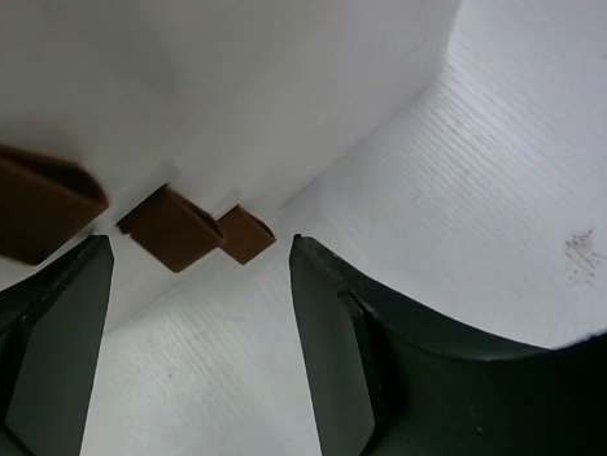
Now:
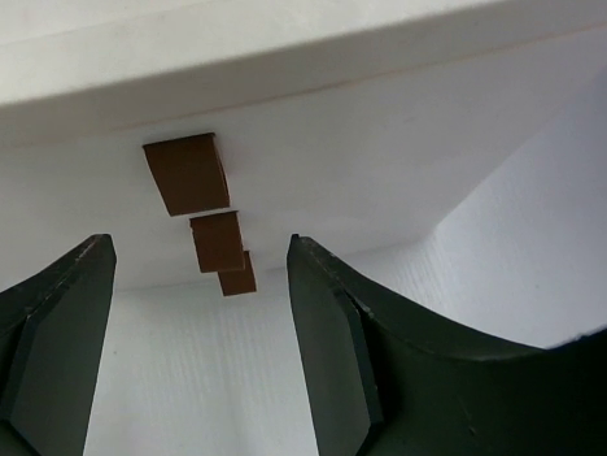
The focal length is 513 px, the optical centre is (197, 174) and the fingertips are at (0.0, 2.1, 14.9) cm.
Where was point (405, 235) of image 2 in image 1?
[417, 86]
